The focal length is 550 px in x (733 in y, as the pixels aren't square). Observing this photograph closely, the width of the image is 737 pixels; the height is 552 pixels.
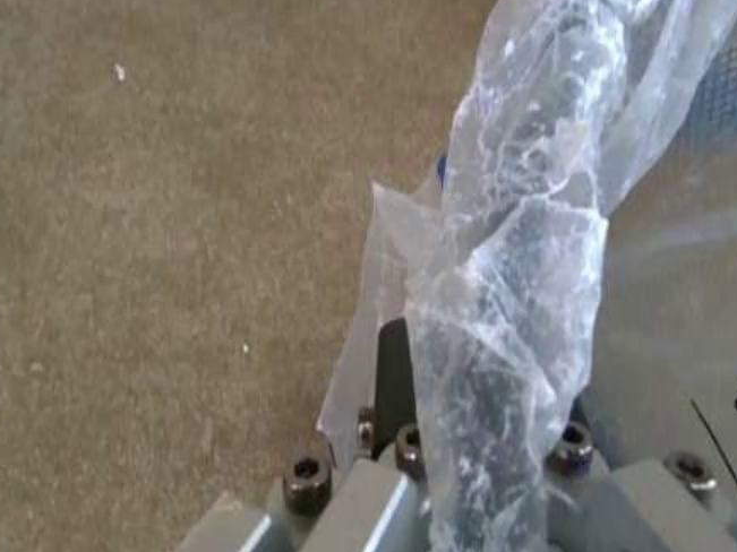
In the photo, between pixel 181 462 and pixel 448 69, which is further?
pixel 448 69

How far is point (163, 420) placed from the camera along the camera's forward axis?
1.216ft

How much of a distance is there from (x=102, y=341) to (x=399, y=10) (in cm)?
42.3

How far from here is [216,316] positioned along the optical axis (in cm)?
41.4

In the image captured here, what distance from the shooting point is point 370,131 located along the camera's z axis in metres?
0.540

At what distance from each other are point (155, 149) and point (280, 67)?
0.141m

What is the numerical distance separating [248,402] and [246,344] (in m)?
0.035

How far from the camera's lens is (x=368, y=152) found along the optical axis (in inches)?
20.69

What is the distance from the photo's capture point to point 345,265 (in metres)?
0.459

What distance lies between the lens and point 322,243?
464 millimetres

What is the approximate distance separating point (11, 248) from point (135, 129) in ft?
0.396

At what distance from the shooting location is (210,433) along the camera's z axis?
1.220 ft

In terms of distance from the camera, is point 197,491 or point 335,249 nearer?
point 197,491

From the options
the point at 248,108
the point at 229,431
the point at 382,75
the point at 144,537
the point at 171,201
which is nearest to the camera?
the point at 144,537

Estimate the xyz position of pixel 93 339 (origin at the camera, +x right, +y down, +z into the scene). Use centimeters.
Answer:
(-18.6, 3.3, 38.8)

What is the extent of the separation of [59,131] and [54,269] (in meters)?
0.104

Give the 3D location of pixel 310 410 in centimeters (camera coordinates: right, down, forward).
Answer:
(-4.0, 7.1, 39.3)

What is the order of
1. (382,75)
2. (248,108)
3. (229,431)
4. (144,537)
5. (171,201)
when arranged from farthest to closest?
(382,75) → (248,108) → (171,201) → (229,431) → (144,537)

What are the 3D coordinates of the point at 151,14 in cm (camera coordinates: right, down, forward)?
(-20.6, -18.7, 55.2)

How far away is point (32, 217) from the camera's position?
0.423m

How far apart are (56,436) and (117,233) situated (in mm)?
125

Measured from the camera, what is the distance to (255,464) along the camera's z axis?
36.8cm

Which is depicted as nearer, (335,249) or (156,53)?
(335,249)
